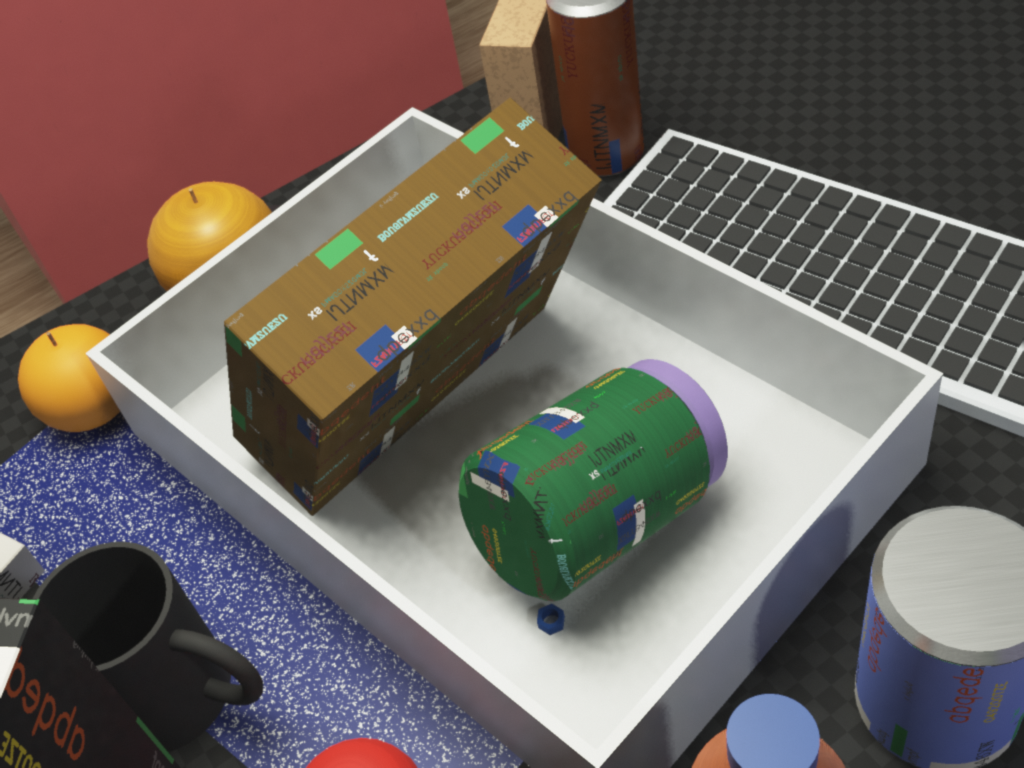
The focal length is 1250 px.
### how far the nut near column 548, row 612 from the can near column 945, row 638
212 mm

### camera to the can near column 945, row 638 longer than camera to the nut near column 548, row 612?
no

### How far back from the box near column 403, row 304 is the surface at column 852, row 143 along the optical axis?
245 mm

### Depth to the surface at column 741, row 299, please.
680 mm

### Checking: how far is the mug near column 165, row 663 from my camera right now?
579 mm

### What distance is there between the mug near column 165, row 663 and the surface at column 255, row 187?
1386 mm

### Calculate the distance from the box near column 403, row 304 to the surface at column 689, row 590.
205 mm

